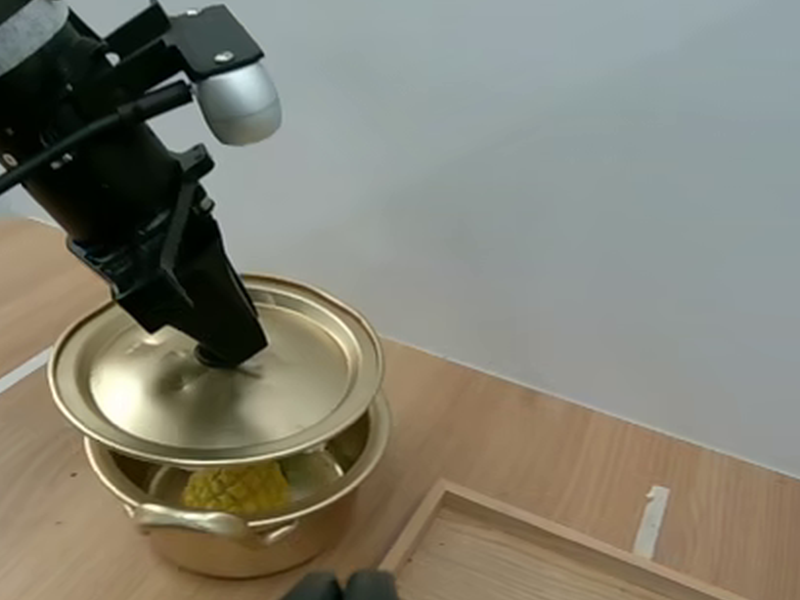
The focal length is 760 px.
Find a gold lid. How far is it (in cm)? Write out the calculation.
Location: (135, 387)
Edge pixels: (61, 408), (379, 342)
Span in pixels = √((379 - 61)² + (408 - 342)²) = 325 px
Actual span ≈ 16.8 cm
Depth = focal length × actual span / span in pixels = 760 × 16.8 / 325 = 39.3 cm
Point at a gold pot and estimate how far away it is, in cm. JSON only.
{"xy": [218, 534], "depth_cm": 35.0}
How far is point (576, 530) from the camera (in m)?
0.45
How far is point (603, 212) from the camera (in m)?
0.49
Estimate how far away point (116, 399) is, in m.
0.37
